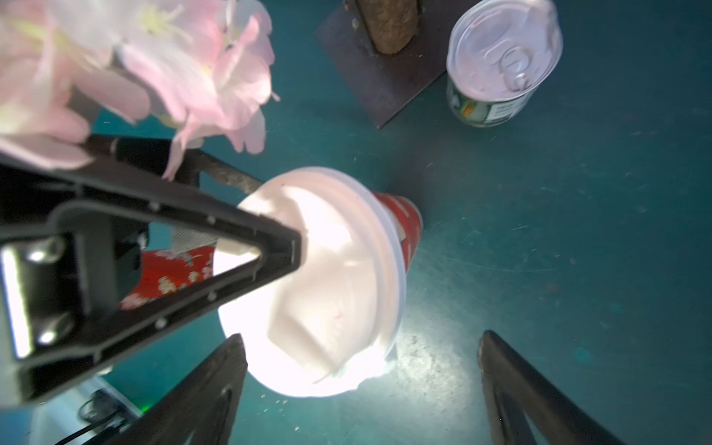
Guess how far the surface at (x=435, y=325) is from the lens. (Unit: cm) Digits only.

25.4

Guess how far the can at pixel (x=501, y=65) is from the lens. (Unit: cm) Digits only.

18.3

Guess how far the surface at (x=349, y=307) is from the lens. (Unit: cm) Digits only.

10.0

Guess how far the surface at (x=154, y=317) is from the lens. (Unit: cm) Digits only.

7.8

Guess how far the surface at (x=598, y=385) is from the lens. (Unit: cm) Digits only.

21.0

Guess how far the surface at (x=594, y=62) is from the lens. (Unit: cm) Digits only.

21.2

